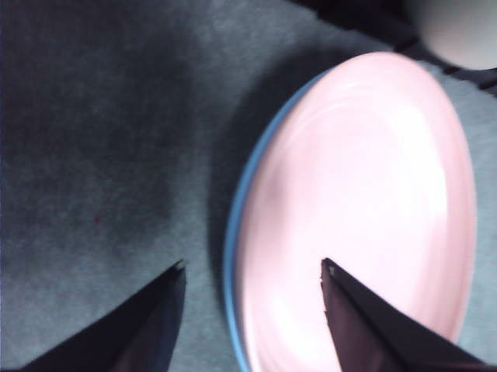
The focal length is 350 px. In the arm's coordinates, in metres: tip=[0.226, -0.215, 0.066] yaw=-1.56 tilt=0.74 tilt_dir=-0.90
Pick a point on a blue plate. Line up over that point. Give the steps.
Blue plate: pixel (230, 232)
Where the gripper would land: (241, 267)
Error right in the image: about -0.001 m
Error up in the image: about 0.012 m
Image right, in the arm's axes = (cos(yaw), sin(yaw)) = (cos(-1.56), sin(-1.56)) = (0.011, -1.000)
Image up, in the arm's axes = (-sin(yaw), cos(yaw)) = (1.000, 0.011)
Move = error right * image right + error up * image up = -0.001 * (0.011, -1.000) + 0.012 * (1.000, 0.011) = (0.012, 0.001) m
Goal = tip + move = (0.226, -0.215) + (0.012, 0.001) = (0.238, -0.214) m
Length of the move = sqrt(0.012^2 + 0.001^2) = 0.012 m
Lined up already (within 0.02 m)? 0.012 < 0.02, so yes
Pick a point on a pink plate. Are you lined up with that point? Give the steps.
Pink plate: pixel (357, 209)
Where the gripper would land: (241, 267)
Error right in the image: about 0.098 m
Error up in the image: about 0.021 m
Image right, in the arm's axes = (cos(yaw), sin(yaw)) = (cos(-1.56), sin(-1.56)) = (0.011, -1.000)
Image up, in the arm's axes = (-sin(yaw), cos(yaw)) = (1.000, 0.011)
Move = error right * image right + error up * image up = 0.098 * (0.011, -1.000) + 0.021 * (1.000, 0.011) = (0.022, -0.098) m
Goal = tip + move = (0.226, -0.215) + (0.022, -0.098) = (0.248, -0.313) m
Length of the move = sqrt(0.022^2 + (-0.098)^2) = 0.100 m
Lined up (within 0.02 m)? 0.100 >= 0.02, so no
